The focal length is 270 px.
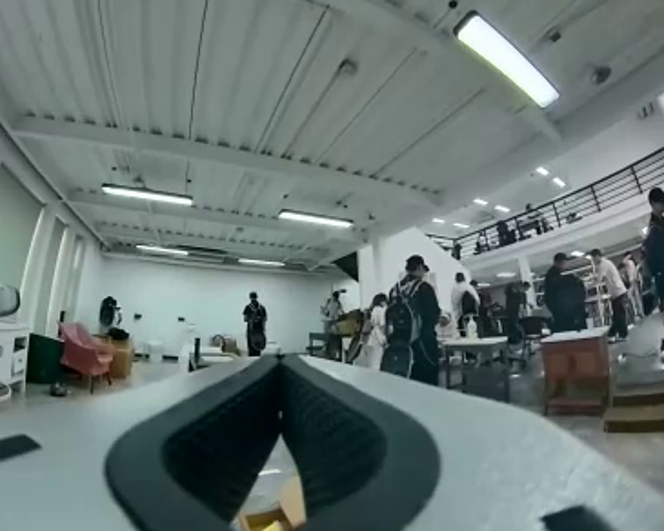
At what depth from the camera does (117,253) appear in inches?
194.50

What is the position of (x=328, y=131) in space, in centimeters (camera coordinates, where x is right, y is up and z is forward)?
(-0.5, 130.3, 247.3)

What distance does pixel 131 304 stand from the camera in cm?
498.0

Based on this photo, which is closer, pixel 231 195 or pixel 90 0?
pixel 90 0

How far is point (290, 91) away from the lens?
1915 mm

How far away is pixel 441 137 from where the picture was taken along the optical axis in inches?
104.37

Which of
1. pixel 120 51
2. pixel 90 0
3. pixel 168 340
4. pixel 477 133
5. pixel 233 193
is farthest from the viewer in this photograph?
pixel 168 340

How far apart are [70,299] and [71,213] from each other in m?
1.770

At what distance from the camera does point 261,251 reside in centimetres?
586.1

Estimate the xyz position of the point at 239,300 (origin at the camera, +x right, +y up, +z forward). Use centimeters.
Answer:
(-214.4, -87.6, 617.1)

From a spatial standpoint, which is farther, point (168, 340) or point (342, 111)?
point (168, 340)

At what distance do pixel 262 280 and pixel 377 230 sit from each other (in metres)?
3.037

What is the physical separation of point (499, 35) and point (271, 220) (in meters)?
4.127

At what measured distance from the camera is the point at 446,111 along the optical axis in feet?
7.432

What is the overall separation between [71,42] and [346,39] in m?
2.039

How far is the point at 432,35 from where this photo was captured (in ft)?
4.406

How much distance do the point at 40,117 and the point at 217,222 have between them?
303.0 centimetres

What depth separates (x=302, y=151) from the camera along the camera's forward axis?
2.777 meters

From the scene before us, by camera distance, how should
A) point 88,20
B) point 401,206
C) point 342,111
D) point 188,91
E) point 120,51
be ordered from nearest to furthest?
1. point 88,20
2. point 120,51
3. point 188,91
4. point 342,111
5. point 401,206

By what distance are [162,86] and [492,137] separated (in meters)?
3.324

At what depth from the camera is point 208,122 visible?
215.5 centimetres

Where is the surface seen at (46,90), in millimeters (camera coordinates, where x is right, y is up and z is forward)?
(-2474, 1472, 1259)

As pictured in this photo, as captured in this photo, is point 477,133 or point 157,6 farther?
point 477,133
